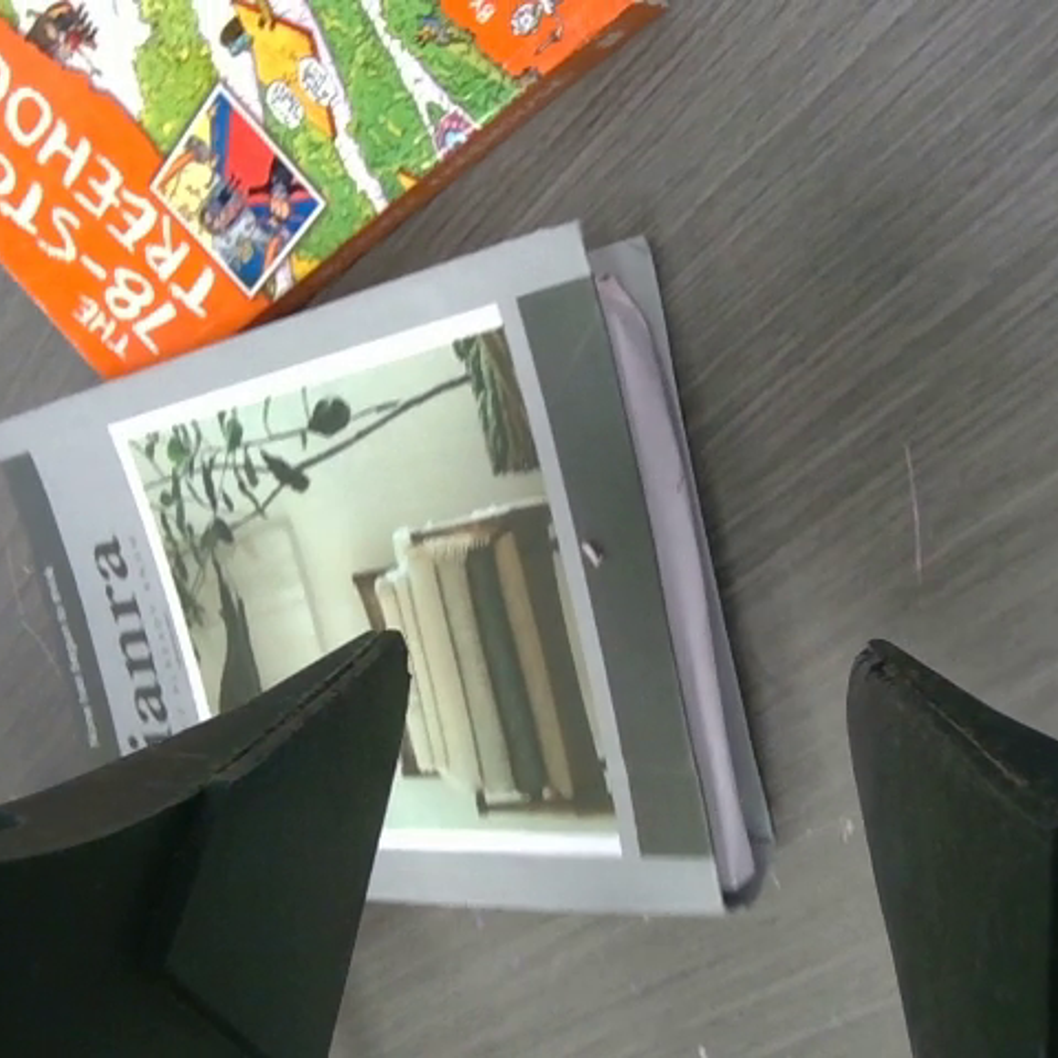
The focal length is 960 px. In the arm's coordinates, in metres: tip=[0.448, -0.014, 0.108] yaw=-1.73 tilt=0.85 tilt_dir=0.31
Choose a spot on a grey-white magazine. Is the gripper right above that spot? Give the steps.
Grey-white magazine: at (402, 468)
Spot straight below the gripper: (800, 570)
Offset right in the picture ≈ -0.088 m
Offset up in the picture ≈ 0.024 m
Picture right, in the arm's axes = (cos(yaw), sin(yaw)) = (cos(-1.73), sin(-1.73)) = (-0.159, -0.987)
Picture up, in the arm's axes = (-sin(yaw), cos(yaw)) = (0.987, -0.159)
Move = offset right × picture right + offset up × picture up = -0.088 × (-0.159, -0.987) + 0.024 × (0.987, -0.159) = (0.038, 0.083) m
Target = tip + move = (0.448, -0.014) + (0.038, 0.083) = (0.486, 0.069) m
Distance to move = √(0.038² + 0.083²) = 0.091 m
Lined up (within 0.02 m)? 0.091 ≥ 0.02, so no
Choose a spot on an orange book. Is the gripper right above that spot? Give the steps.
Orange book: at (175, 148)
Spot straight below the gripper: (800, 570)
Offset right in the picture ≈ -0.155 m
Offset up in the picture ≈ 0.107 m
Picture right, in the arm's axes = (cos(yaw), sin(yaw)) = (cos(-1.73), sin(-1.73)) = (-0.159, -0.987)
Picture up, in the arm's axes = (-sin(yaw), cos(yaw)) = (0.987, -0.159)
Move = offset right × picture right + offset up × picture up = -0.155 × (-0.159, -0.987) + 0.107 × (0.987, -0.159) = (0.130, 0.136) m
Target = tip + move = (0.448, -0.014) + (0.130, 0.136) = (0.578, 0.122) m
Distance to move = √(0.130² + 0.136²) = 0.188 m
Lined up (within 0.02 m)? 0.188 ≥ 0.02, so no
